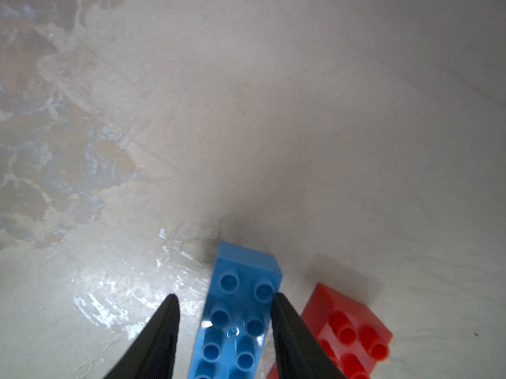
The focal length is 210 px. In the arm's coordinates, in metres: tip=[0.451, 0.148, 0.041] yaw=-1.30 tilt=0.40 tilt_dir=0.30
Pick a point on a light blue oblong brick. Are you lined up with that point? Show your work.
Light blue oblong brick: pixel (233, 327)
Going straight down, the gripper lands at: (226, 309)
Error right in the picture ≈ 0.003 m
Error up in the picture ≈ -0.007 m
Picture right, in the arm's axes = (cos(yaw), sin(yaw)) = (cos(-1.30), sin(-1.30)) = (0.267, -0.964)
Picture up, in the arm's axes = (-sin(yaw), cos(yaw)) = (0.964, 0.267)
Move = error right × picture right + error up × picture up = 0.003 × (0.267, -0.964) + (-0.007) × (0.964, 0.267) = (-0.006, -0.005) m
Target = tip + move = (0.451, 0.148) + (-0.006, -0.005) = (0.445, 0.143) m
Distance to move = √((-0.006)² + (-0.005)²) = 0.008 m
Lined up (within 0.02 m)? 0.008 < 0.02, so yes
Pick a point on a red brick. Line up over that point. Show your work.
Red brick: pixel (349, 327)
Going straight down, the gripper lands at: (226, 309)
Error right in the picture ≈ 0.056 m
Error up in the picture ≈ -0.008 m
Picture right, in the arm's axes = (cos(yaw), sin(yaw)) = (cos(-1.30), sin(-1.30)) = (0.267, -0.964)
Picture up, in the arm's axes = (-sin(yaw), cos(yaw)) = (0.964, 0.267)
Move = error right × picture right + error up × picture up = 0.056 × (0.267, -0.964) + (-0.008) × (0.964, 0.267) = (0.007, -0.056) m
Target = tip + move = (0.451, 0.148) + (0.007, -0.056) = (0.458, 0.092) m
Distance to move = √(0.007² + (-0.056)²) = 0.056 m
Lined up before moving (within 0.02 m)? 0.056 ≥ 0.02, so no
